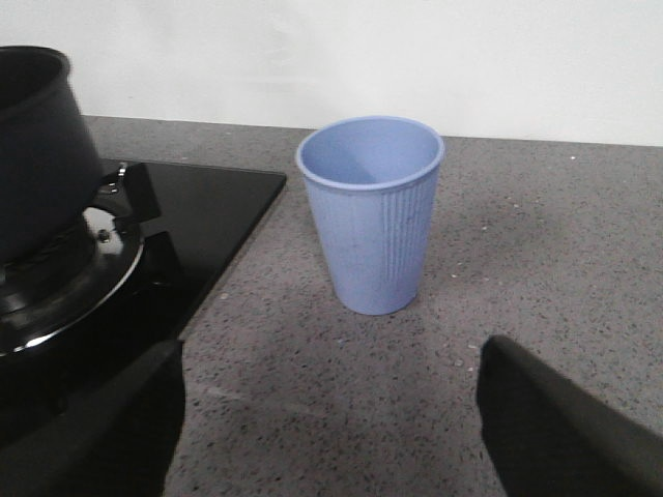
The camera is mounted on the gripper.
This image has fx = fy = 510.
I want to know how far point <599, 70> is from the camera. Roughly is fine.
Looks like 0.45 m.
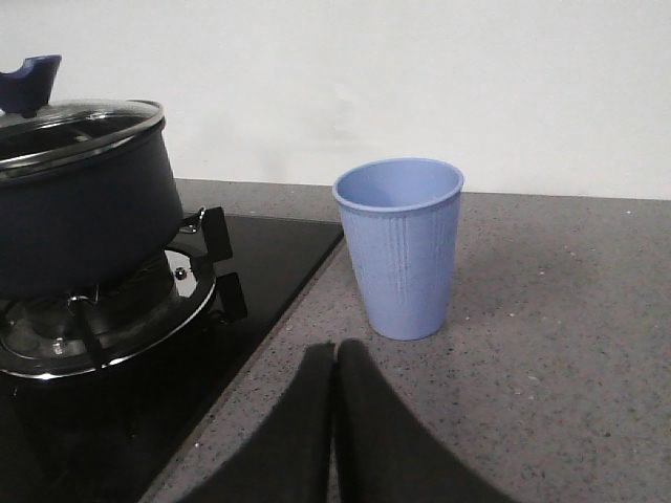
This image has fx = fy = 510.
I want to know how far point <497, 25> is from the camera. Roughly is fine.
Looks like 0.48 m.
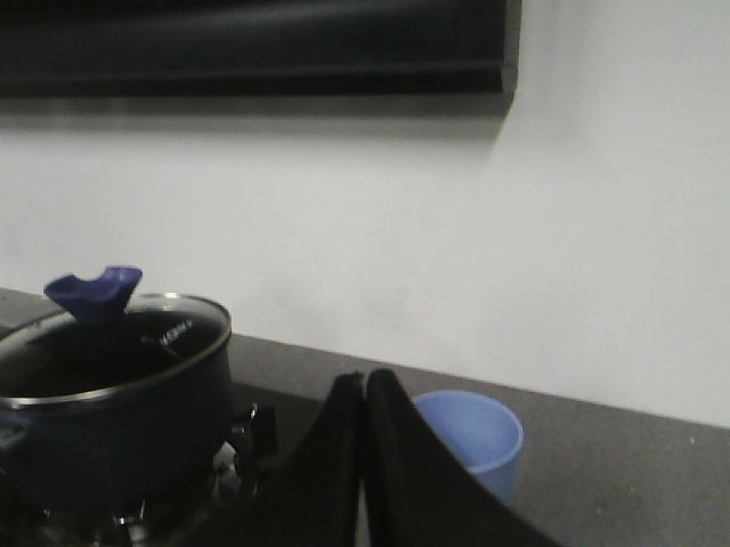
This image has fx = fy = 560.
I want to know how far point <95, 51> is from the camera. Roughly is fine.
Looks like 0.58 m.
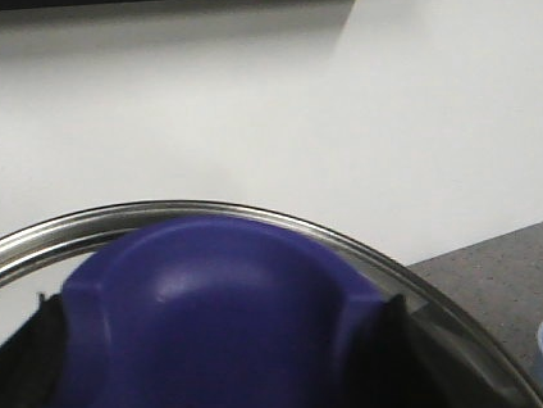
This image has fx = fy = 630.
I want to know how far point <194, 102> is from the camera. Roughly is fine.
Looks like 0.43 m.
